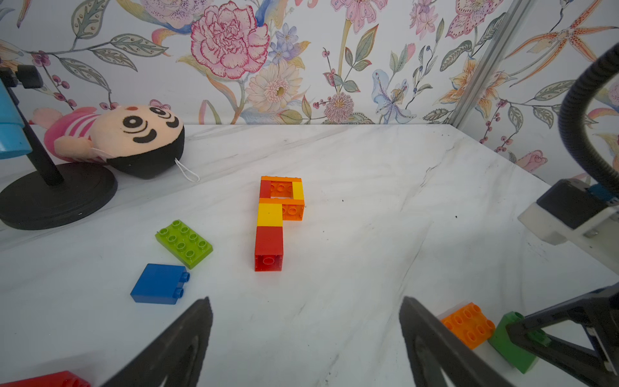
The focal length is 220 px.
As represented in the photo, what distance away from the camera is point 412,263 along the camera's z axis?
0.974 feet

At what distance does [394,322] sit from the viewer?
23.6cm

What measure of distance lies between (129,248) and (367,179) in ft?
1.252

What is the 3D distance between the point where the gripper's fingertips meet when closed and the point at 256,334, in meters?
0.147

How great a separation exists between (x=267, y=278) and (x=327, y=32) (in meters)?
0.509

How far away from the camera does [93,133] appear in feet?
0.922

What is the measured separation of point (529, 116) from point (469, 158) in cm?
23.5

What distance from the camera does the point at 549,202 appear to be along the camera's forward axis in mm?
169

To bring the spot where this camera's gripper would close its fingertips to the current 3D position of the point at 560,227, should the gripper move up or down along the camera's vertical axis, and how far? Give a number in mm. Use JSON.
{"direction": "up", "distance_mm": 23}

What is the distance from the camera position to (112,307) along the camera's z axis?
0.682ft

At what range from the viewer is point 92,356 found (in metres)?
0.180

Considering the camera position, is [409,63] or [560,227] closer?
[560,227]

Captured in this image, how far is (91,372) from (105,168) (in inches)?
10.06

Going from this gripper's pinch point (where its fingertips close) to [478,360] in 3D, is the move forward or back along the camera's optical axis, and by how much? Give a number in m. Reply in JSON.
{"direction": "back", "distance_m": 0.033}

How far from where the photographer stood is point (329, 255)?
287 mm

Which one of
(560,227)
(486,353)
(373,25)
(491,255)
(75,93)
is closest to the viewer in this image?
(560,227)

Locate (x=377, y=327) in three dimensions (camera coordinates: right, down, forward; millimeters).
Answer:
(74, 138, 229)

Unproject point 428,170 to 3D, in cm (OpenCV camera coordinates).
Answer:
(27.6, -3.8, 49.2)

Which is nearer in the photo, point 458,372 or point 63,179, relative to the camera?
point 458,372

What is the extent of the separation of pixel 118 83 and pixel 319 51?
430mm

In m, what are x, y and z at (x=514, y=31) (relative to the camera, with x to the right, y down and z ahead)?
(0.595, -0.421, 0.618)

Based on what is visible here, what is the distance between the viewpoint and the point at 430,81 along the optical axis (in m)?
0.672

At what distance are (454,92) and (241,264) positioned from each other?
834 millimetres

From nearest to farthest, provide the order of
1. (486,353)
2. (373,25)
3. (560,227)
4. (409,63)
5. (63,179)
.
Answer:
(560,227) < (486,353) < (63,179) < (373,25) < (409,63)

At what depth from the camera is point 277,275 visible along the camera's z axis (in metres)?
0.255

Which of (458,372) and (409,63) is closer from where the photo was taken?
(458,372)

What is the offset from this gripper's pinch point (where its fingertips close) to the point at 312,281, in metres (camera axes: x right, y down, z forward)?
(0.006, 0.052, 0.161)
